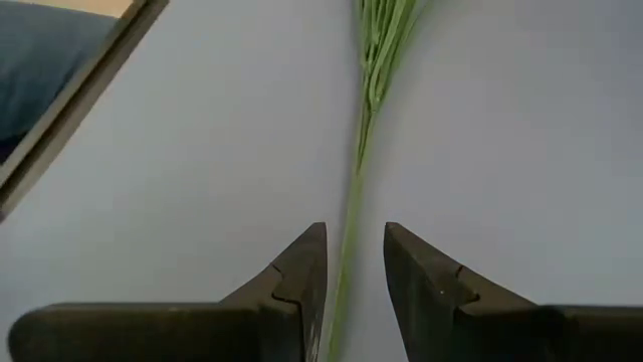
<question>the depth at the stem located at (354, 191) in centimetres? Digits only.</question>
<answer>13.8</answer>
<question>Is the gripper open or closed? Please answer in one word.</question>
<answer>Open</answer>
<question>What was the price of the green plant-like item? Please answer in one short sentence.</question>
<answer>The price of the item cannot be determined from the photo.</answer>
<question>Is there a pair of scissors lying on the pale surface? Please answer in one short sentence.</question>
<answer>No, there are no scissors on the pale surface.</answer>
